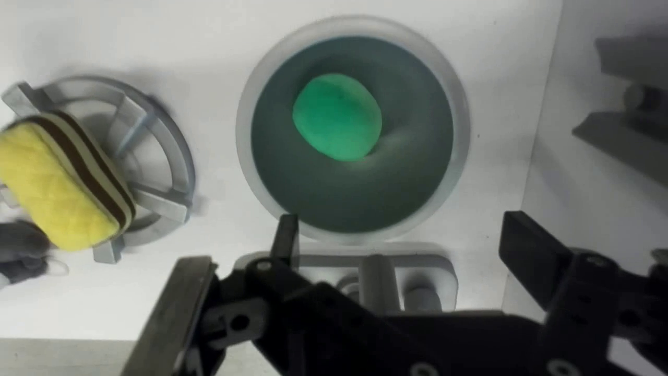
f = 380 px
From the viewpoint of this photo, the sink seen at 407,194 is 28.3 cm away.
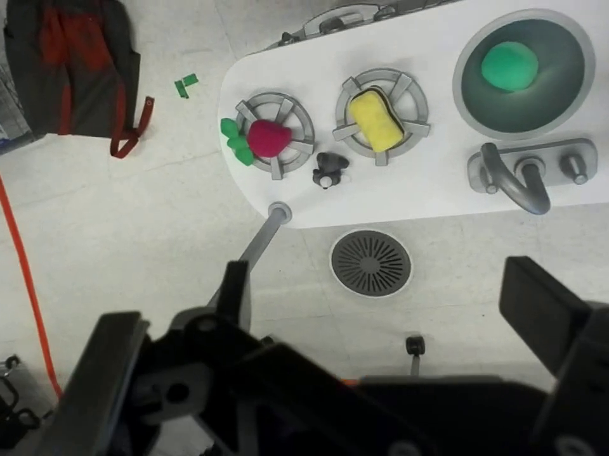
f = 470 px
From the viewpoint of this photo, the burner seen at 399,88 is 65.7 cm away.
